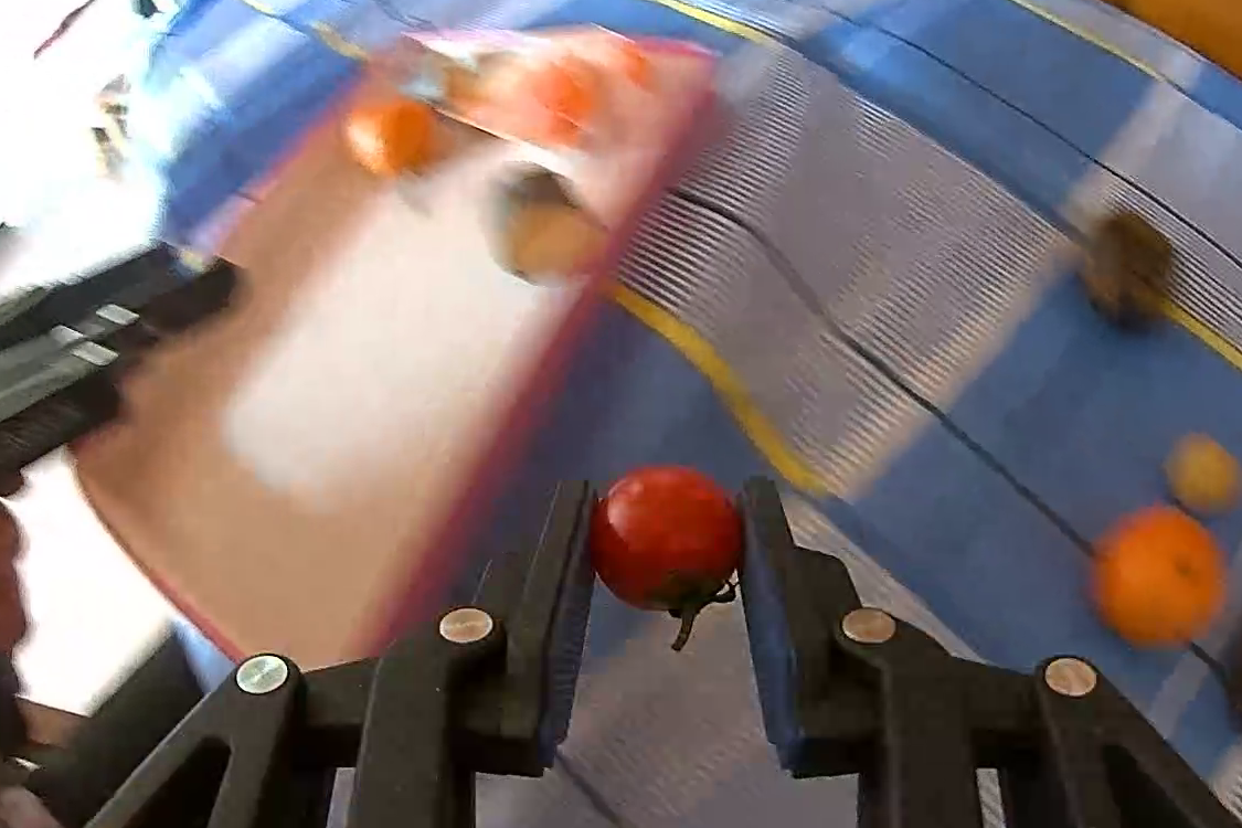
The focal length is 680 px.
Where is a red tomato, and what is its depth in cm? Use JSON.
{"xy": [667, 534], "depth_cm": 10.2}
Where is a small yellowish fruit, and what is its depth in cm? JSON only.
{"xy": [1205, 475], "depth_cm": 16.3}
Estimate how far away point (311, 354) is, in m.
0.26
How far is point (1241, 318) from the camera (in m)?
0.20
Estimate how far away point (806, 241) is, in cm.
25.0
